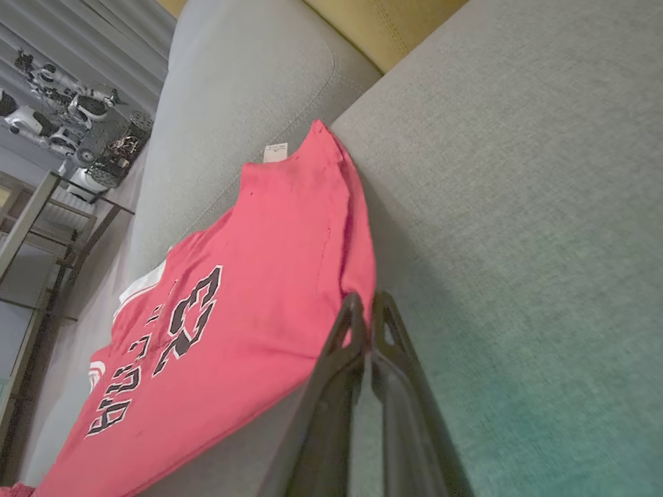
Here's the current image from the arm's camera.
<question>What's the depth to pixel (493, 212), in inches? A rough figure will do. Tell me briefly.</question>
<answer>Pixel (493, 212) appears at a camera distance of 6 inches.</answer>
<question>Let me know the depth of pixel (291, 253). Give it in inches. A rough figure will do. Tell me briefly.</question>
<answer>The depth of pixel (291, 253) is 9 inches.</answer>
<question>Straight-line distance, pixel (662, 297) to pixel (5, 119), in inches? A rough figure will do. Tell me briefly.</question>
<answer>The Euclidean distance from pixel (662, 297) to pixel (5, 119) measures 160 inches.</answer>
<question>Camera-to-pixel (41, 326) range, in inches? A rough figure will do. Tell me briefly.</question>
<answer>The scene depth at pixel (41, 326) is 98 inches.</answer>
